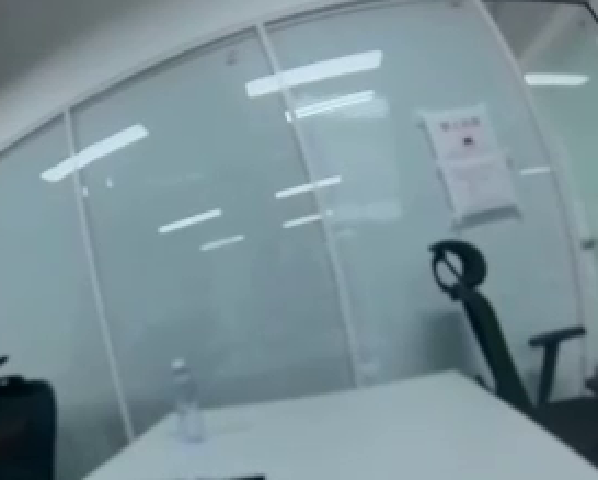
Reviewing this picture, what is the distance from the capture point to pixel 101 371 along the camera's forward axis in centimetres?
129.2

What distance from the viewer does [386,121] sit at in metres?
1.480

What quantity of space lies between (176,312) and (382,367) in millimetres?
899

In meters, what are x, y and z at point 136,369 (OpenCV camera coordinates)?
(-0.726, 0.580, 1.295)

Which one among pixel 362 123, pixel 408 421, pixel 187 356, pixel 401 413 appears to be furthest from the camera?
pixel 362 123

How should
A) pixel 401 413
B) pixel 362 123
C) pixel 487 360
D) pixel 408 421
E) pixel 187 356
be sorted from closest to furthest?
pixel 408 421 < pixel 401 413 < pixel 487 360 < pixel 187 356 < pixel 362 123

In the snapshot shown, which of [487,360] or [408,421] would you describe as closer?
[408,421]

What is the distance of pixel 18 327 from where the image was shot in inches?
52.60

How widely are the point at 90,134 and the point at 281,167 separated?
101.1cm

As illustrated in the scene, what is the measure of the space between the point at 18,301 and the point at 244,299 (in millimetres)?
1305

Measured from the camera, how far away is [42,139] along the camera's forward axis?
153.3 cm

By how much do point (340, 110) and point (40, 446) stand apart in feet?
5.424

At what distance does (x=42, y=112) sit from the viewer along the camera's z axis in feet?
5.186

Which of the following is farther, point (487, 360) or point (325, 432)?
point (487, 360)

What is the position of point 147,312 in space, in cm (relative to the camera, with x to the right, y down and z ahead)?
(-66.8, 30.9, 134.4)

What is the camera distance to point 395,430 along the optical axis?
66.7 centimetres

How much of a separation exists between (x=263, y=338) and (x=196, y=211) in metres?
0.627

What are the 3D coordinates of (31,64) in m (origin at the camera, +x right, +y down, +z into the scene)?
(-1.579, -1.271, 1.649)

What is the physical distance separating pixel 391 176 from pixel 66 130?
1634mm

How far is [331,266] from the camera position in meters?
1.370

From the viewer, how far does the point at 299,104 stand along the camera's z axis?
59.01 inches

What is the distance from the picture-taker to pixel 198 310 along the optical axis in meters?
1.342

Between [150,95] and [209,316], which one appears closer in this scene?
[209,316]
